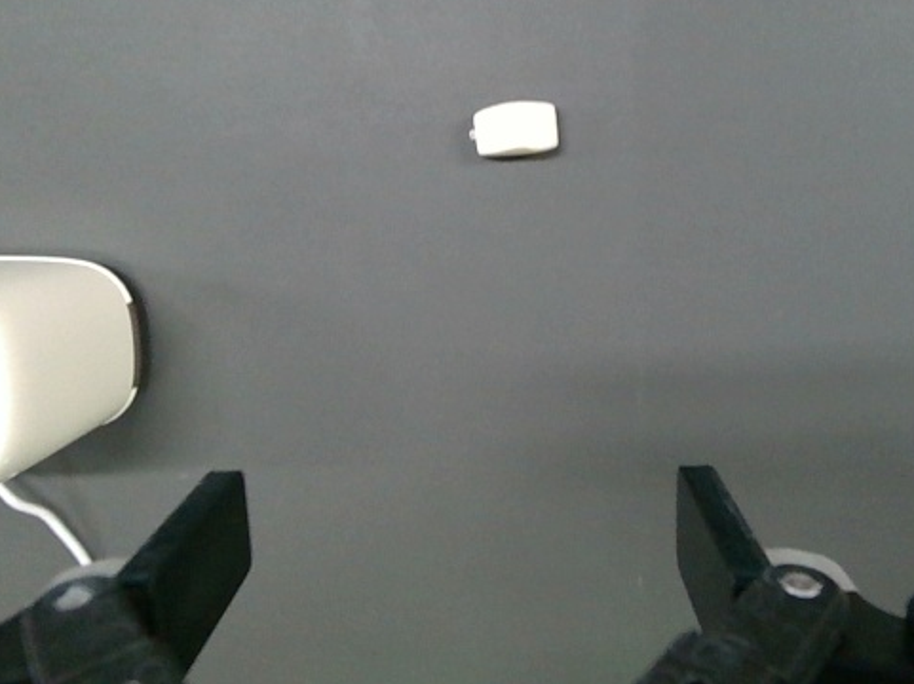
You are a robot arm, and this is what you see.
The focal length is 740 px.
Tool tip moves 600 millimetres along its heading. Still short of the white toaster located at column 12, row 373 afterwards?
=> no
How far do I need to slide sideways to line up with the white toaster located at column 12, row 373 (millimeters)? No need to be exact.
=> 298 left
